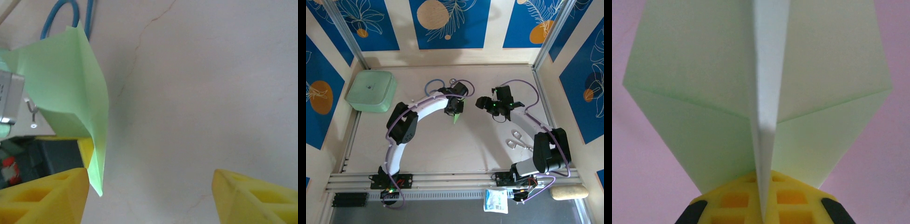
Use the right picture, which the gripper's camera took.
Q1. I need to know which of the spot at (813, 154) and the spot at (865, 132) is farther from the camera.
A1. the spot at (865, 132)

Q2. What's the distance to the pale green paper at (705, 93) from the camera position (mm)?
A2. about 112 millimetres

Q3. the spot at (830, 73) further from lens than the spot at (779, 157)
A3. yep

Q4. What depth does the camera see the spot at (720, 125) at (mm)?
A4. about 106 millimetres

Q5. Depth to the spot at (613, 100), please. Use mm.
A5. about 120 millimetres

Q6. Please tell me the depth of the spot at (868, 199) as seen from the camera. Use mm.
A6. about 149 millimetres

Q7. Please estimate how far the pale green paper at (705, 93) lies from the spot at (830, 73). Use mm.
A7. about 87 millimetres

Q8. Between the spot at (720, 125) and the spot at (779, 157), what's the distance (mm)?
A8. about 38 millimetres

